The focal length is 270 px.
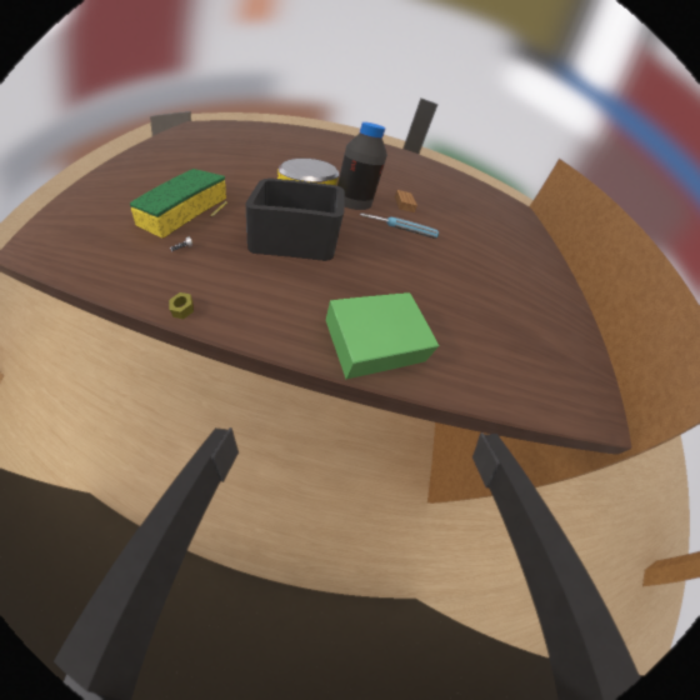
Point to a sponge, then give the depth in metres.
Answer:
(178, 201), 0.227 metres

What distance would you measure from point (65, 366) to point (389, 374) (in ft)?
4.45

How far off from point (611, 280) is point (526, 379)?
35.0 cm

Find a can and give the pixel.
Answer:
(309,171)

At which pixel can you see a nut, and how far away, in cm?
(180, 301), 19.8 cm

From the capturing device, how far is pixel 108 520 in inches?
17.07

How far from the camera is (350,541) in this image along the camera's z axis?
27.39 inches

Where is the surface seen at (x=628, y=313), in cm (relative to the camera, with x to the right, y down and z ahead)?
(46.5, -6.2, 28.3)

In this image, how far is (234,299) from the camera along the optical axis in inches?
8.47

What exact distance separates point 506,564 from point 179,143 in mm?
1674

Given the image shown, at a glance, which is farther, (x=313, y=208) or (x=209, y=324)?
(x=313, y=208)

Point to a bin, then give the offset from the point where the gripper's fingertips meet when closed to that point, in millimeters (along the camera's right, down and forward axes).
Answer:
(294,224), offset (-52, -153, 117)

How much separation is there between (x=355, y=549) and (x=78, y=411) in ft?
3.70

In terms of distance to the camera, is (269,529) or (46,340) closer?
(269,529)

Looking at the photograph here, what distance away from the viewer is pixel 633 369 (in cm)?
25.9

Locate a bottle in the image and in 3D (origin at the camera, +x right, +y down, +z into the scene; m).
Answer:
[363,166], at (0.016, -0.222, 0.279)

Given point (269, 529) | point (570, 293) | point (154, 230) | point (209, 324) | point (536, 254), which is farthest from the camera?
point (269, 529)

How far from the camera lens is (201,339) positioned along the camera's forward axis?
19.0 centimetres

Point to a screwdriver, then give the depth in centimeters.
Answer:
[409,226], 32.0 centimeters

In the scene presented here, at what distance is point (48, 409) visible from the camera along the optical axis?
0.60 meters

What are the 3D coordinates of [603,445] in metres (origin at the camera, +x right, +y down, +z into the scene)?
(0.318, 0.120, 0.222)

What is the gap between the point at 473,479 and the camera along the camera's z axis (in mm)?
617

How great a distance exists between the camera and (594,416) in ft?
0.77
